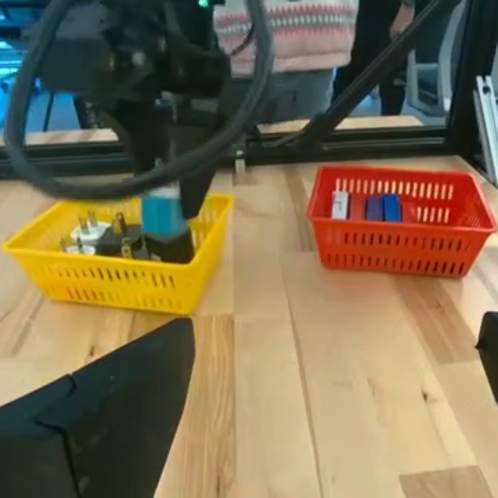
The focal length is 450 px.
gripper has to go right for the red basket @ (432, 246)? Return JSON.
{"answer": true}
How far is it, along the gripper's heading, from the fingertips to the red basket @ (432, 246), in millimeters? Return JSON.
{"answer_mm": 254}
